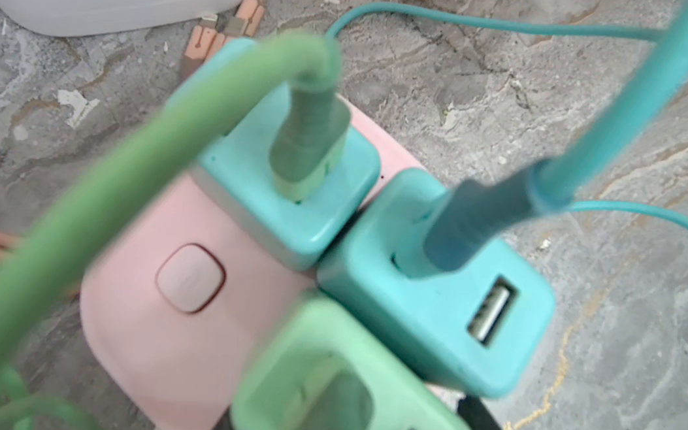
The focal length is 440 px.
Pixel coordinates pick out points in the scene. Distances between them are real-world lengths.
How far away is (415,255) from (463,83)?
12.8cm

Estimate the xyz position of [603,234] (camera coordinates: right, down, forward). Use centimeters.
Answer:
(10.8, 0.7, 18.3)

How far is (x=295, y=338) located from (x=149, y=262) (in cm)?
5.1

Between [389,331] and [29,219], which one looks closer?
[389,331]

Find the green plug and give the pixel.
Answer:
(349,419)

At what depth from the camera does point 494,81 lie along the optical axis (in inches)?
7.32

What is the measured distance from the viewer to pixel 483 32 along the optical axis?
190mm

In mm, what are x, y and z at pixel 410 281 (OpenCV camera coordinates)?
(12, 11, 81)

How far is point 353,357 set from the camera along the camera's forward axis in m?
0.078

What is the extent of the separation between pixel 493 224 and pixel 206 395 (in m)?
0.082

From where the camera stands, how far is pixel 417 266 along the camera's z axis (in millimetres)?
78

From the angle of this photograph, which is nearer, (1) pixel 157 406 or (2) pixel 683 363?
(1) pixel 157 406

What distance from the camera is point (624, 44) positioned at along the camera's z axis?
203 mm

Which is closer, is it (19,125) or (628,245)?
(19,125)

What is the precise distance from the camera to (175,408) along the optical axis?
0.361 ft

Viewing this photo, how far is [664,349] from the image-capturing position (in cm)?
17.9

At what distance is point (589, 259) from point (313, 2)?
15.0 cm

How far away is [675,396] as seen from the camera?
0.176m
